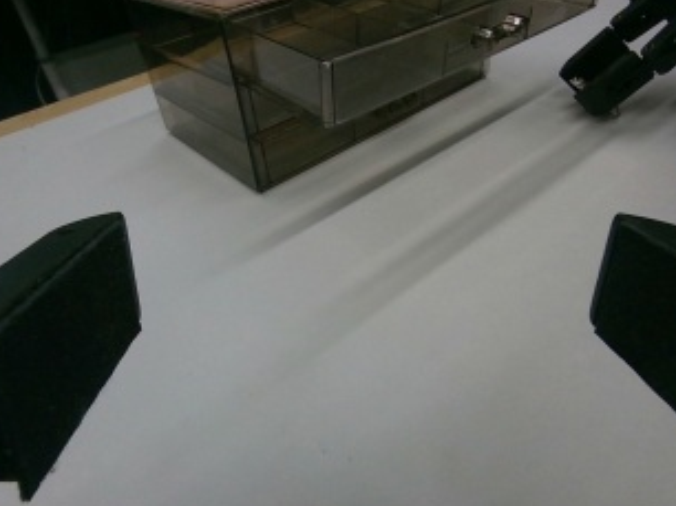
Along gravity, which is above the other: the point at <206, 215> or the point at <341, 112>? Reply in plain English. The one that's higher is the point at <341, 112>.
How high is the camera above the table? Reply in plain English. The camera is 165 mm above the table.
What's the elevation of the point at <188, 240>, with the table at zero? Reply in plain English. Measured up from the table, the point at <188, 240> is at 0 mm.
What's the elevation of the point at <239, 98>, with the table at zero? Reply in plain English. Measured up from the table, the point at <239, 98> is at 64 mm.
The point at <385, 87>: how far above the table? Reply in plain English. Relative to the table, the height of the point at <385, 87> is 77 mm.
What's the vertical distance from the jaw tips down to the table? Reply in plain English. The tool tip's height over the table is 91 mm.
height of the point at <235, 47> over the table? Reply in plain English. The point at <235, 47> is 91 mm above the table.
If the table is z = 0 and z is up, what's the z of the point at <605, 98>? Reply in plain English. Relative to the table, the height of the point at <605, 98> is 23 mm.
